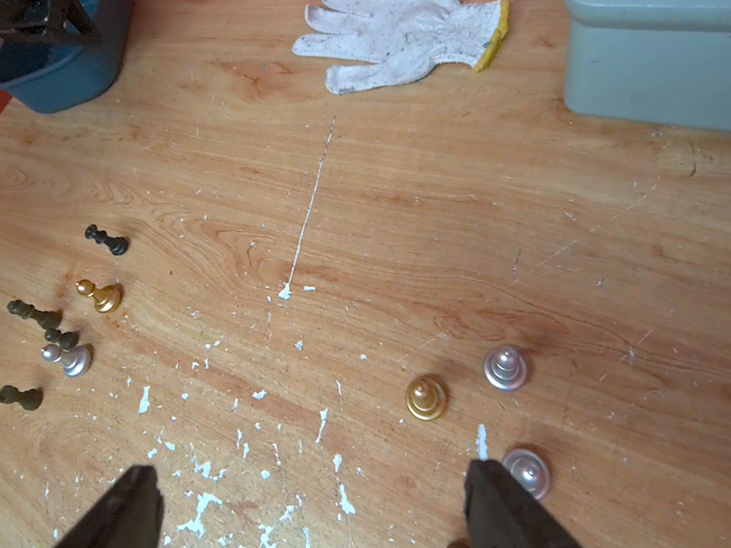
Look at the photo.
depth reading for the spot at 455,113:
38 cm.
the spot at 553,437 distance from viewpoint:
27 cm.
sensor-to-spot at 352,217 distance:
36 cm.
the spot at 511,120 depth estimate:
37 cm.
